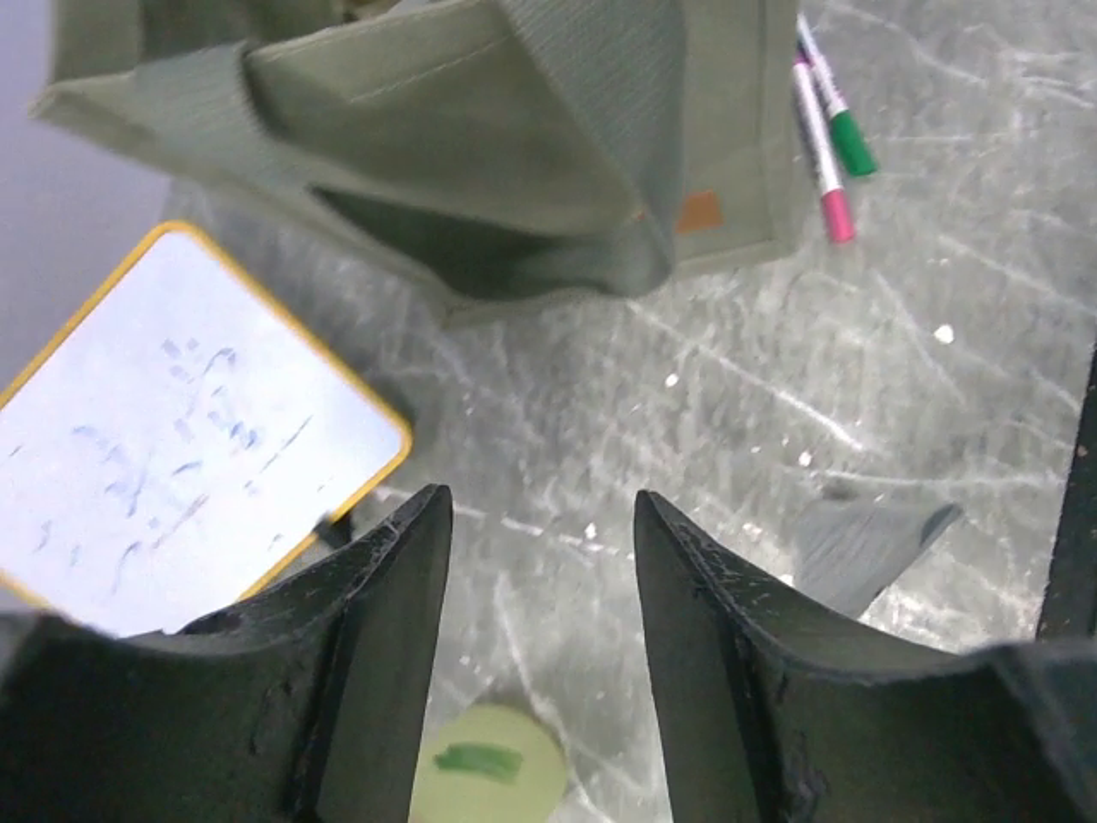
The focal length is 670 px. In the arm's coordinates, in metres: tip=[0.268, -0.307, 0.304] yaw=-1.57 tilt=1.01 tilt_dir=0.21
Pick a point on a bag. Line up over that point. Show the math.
Bag: at (485, 146)
Going straight down, the gripper lands at: (703, 494)
Error right in the image ≈ -0.047 m
Error up in the image ≈ 0.123 m
Image right, in the arm's axes = (cos(yaw), sin(yaw)) = (cos(-1.57), sin(-1.57)) = (0.001, -1.000)
Image up, in the arm's axes = (-sin(yaw), cos(yaw)) = (1.000, 0.001)
Move = error right · image right + error up · image up = -0.047 · (0.001, -1.000) + 0.123 · (1.000, 0.001) = (0.123, 0.047) m
Goal = tip + move = (0.268, -0.307) + (0.123, 0.047) = (0.391, -0.260) m
Length of the move = √(0.123² + 0.047²) = 0.132 m
Lined up already (within 0.02 m)? 0.132 ≥ 0.02, so no
